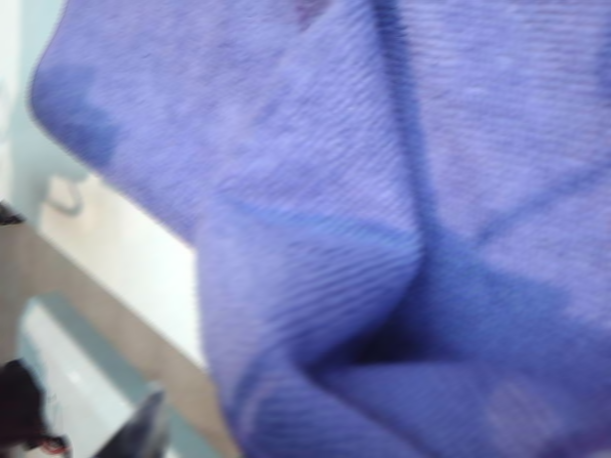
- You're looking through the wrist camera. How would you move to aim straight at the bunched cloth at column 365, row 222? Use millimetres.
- Adjust 27 mm to the right and 18 mm up.
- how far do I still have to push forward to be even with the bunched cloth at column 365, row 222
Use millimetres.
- Approx. 36 mm.
